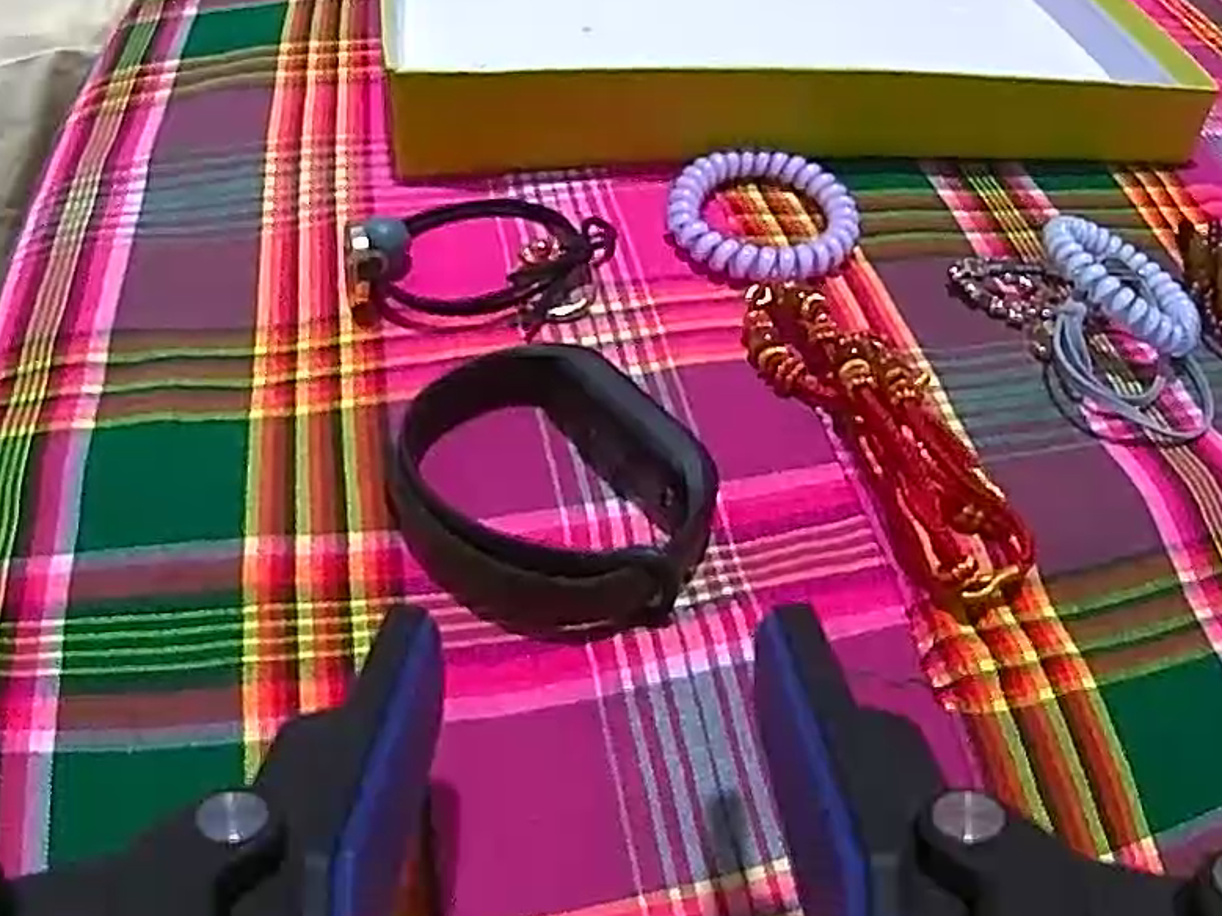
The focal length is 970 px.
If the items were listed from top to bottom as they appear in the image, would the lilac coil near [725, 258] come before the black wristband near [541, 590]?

yes

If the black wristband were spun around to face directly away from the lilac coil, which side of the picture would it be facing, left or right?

left

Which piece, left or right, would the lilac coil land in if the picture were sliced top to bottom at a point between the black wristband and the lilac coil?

right

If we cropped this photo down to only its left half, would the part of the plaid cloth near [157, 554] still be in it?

yes

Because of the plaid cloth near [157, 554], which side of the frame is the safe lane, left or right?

right

